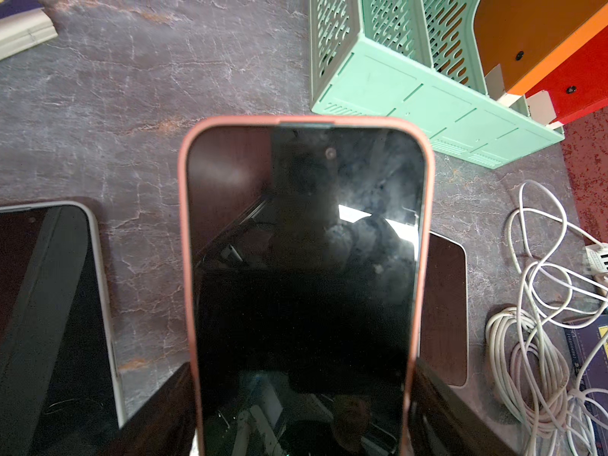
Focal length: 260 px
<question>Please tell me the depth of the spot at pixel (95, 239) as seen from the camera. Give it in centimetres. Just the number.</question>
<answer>16.4</answer>
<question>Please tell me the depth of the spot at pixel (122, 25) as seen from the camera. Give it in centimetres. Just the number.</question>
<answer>21.3</answer>
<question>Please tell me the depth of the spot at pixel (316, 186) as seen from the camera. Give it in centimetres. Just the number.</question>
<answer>7.6</answer>
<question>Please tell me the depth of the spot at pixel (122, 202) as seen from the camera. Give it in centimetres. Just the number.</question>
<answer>18.5</answer>
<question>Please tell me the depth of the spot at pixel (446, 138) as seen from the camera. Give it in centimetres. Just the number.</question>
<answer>32.8</answer>
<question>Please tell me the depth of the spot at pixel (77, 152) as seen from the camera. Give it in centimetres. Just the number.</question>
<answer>18.0</answer>
